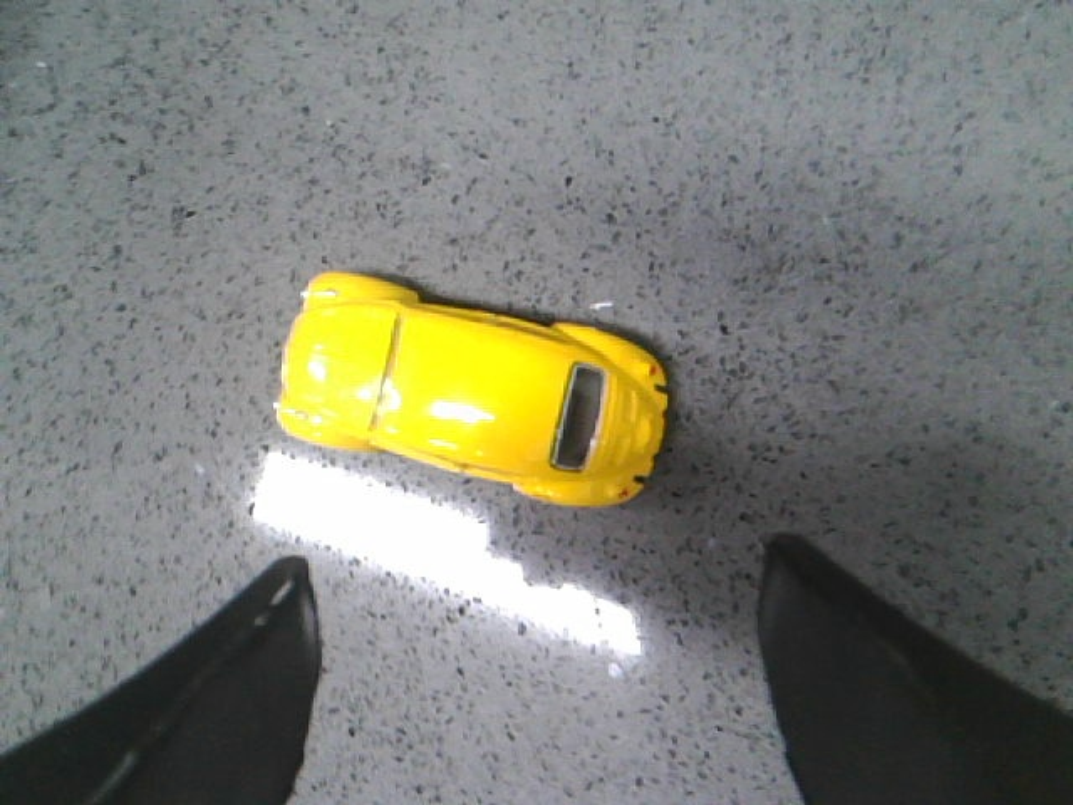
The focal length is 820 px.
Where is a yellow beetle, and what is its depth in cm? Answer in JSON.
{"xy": [549, 411], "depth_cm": 19.9}
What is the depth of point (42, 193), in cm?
25.7
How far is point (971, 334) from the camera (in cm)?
21.8
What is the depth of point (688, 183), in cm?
23.1
